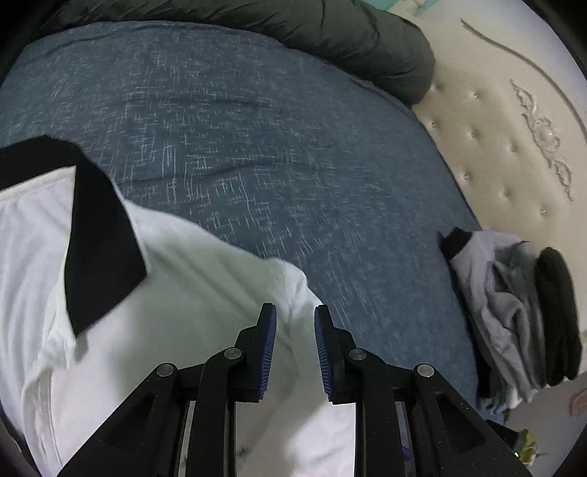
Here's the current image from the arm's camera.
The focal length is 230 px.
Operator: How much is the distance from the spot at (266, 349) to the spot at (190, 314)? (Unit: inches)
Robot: 1.9 in
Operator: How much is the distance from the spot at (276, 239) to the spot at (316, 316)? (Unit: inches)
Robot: 2.8 in
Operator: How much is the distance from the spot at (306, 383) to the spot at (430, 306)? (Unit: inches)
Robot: 8.5 in
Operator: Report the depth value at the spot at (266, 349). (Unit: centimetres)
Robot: 8.6 cm
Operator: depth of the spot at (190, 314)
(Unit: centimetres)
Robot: 10.7 cm
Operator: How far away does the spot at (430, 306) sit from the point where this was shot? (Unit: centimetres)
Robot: 25.7 cm
